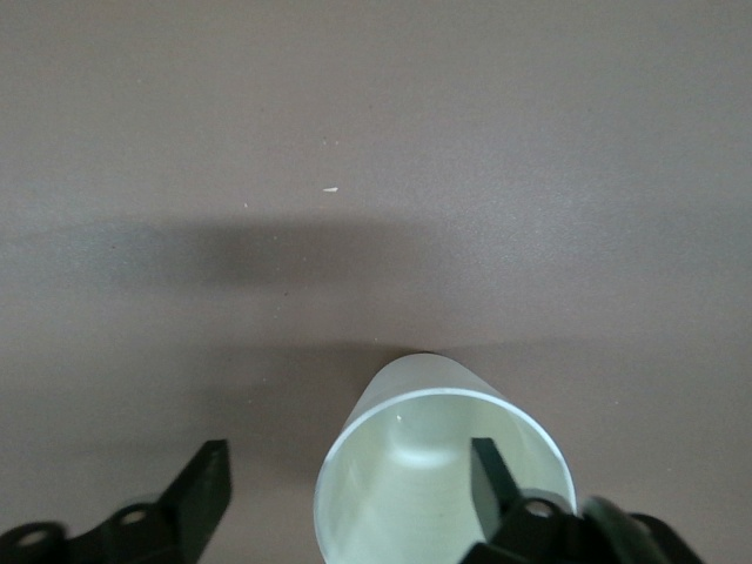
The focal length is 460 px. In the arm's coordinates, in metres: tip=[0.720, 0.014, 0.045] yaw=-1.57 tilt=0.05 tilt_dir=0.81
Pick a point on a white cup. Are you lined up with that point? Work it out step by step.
White cup: at (393, 499)
Where the gripper would land: (349, 449)
Gap right in the image ≈ 0.016 m
Gap up in the image ≈ -0.027 m
Image right, in the arm's axes = (cos(yaw), sin(yaw)) = (cos(-1.57), sin(-1.57)) = (0.001, -1.000)
Image up, in the arm's axes = (-sin(yaw), cos(yaw)) = (1.000, 0.001)
Move = gap right * image right + gap up * image up = 0.016 * (0.001, -1.000) + (-0.027) * (1.000, 0.001) = (-0.027, -0.016) m
Target = tip + move = (0.720, 0.014) + (-0.027, -0.016) = (0.693, -0.002) m
Distance to move = sqrt((-0.027)^2 + (-0.016)^2) = 0.031 m
Lined up (within 0.02 m)? 0.031 >= 0.02, so no
